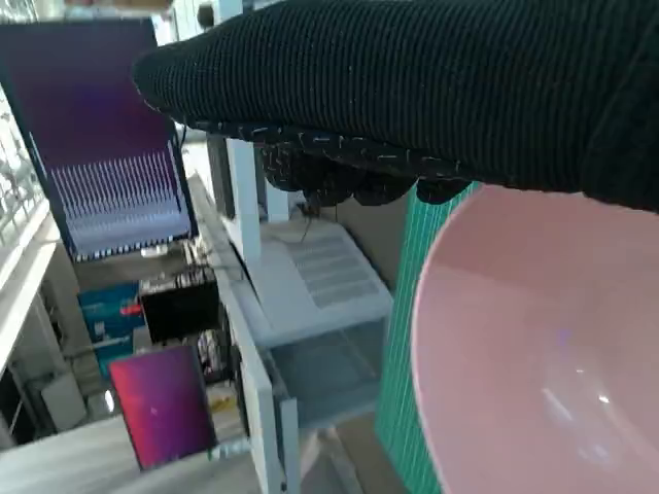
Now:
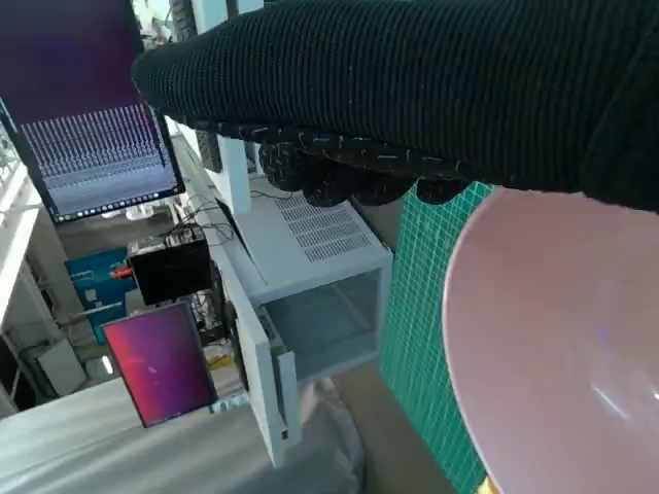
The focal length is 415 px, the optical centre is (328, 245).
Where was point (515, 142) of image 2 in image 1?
on the gripper
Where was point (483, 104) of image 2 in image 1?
on the gripper
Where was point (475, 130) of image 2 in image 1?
on the gripper
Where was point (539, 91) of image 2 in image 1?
on the gripper
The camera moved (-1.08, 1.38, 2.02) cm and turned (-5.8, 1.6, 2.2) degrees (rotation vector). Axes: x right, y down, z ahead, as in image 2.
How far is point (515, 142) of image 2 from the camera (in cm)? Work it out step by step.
Same point in image 1: it moves with the camera, so can't triangulate
Estimated depth ≈ 5.8 cm
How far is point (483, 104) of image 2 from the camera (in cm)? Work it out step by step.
Same point in image 1: it moves with the camera, so can't triangulate
Estimated depth ≈ 5.8 cm
